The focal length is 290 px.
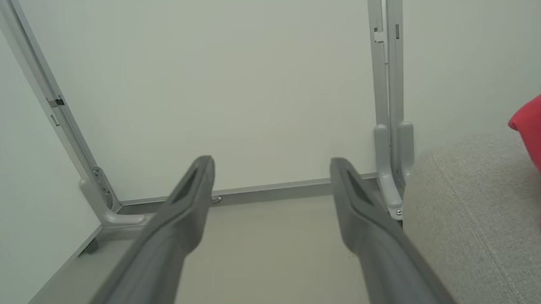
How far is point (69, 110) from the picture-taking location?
92.4 centimetres

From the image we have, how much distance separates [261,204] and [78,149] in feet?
2.074

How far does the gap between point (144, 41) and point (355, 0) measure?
576mm

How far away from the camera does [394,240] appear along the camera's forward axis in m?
0.076

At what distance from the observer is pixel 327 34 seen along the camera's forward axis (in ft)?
2.432

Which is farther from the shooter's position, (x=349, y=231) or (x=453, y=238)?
(x=453, y=238)

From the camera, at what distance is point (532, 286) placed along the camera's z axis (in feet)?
0.829

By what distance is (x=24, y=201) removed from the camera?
71.3 centimetres

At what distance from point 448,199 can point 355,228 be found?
14.75 inches

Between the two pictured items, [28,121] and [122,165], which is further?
[122,165]

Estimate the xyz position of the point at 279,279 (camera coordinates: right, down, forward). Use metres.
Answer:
(0.021, 0.312, 0.724)

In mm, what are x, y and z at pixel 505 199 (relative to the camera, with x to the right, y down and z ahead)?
(268, 54, 335)

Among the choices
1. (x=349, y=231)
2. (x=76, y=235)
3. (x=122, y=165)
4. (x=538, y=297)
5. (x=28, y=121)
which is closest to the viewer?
(x=349, y=231)

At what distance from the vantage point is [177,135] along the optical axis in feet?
3.031

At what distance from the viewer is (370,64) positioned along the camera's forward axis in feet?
2.506

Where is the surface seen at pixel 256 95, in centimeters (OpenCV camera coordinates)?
(-4.0, -16.3, 83.6)

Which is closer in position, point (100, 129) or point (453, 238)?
point (453, 238)

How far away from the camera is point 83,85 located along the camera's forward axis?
0.879m

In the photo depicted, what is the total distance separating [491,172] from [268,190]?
70.7 cm

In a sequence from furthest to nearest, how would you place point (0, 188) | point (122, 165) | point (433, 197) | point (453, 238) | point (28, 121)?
point (122, 165) → point (28, 121) → point (0, 188) → point (433, 197) → point (453, 238)

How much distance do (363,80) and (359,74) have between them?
2.1 centimetres

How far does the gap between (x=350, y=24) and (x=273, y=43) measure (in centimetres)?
20.1

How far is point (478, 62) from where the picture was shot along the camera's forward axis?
0.722 meters
